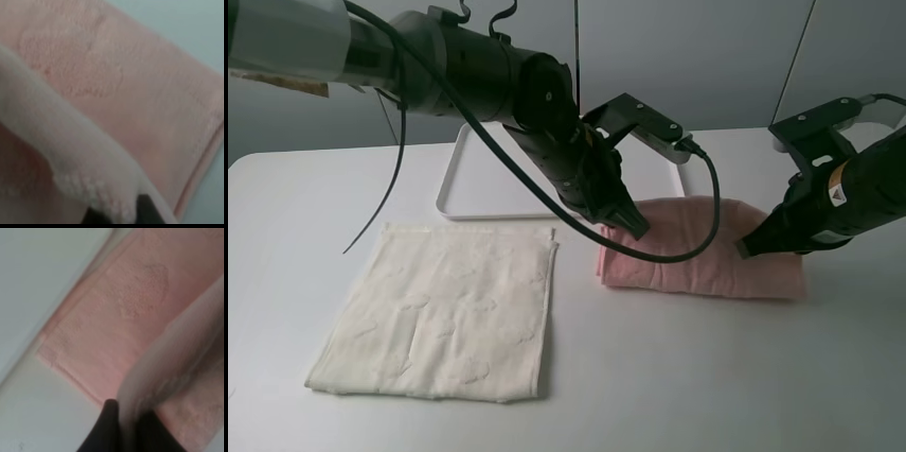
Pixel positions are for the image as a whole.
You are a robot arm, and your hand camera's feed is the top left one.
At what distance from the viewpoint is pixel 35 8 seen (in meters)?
0.190

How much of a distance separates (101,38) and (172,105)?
0.049 m

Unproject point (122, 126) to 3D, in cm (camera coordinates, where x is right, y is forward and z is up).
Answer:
(0.5, 19.1, -0.7)

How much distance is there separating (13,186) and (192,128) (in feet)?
0.296

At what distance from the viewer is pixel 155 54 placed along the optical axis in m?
0.197

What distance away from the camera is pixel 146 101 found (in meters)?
0.194

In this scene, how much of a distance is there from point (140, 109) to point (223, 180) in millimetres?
55

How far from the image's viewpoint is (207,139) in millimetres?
198

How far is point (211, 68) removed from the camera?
20.1 centimetres

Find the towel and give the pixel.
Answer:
(112,82)

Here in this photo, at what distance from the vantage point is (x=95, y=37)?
0.193 metres

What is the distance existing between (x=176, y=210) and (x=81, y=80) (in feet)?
0.259

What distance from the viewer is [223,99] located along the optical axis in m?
0.200

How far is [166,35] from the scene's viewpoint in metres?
0.198

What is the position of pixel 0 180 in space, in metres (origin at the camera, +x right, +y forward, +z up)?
(-0.047, 0.166, -0.029)
